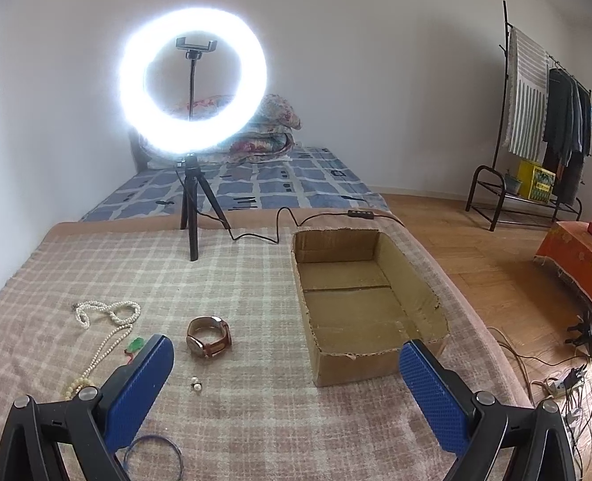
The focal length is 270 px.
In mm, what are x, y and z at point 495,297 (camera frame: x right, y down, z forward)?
(850, 222, 913)

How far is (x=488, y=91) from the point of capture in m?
1.50

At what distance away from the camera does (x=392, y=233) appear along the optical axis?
606 mm

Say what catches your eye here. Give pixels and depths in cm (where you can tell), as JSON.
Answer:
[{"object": "blue bangle", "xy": [153, 464]}, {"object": "clothes rack", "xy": [548, 118]}, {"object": "watch", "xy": [209, 337], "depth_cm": 33.3}, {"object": "open empty cardboard box", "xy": [362, 304], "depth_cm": 39.7}]

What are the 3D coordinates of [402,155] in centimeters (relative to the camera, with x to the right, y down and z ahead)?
(74.9, -60.4, 176.4)

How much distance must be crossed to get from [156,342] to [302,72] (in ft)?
5.70

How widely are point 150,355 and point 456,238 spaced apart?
1598 mm

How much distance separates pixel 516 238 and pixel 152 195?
2.10 m

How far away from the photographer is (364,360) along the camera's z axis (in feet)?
0.81

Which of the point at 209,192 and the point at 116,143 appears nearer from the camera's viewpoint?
the point at 209,192

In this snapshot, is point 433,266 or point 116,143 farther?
point 116,143

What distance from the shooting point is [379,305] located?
1.296 ft

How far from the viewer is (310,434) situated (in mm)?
225

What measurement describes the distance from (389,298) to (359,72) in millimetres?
1592

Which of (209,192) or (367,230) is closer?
(367,230)

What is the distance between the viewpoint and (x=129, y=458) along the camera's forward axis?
0.562 ft

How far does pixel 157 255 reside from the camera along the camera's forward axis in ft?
1.63

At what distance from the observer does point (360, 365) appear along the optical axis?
10.02 inches
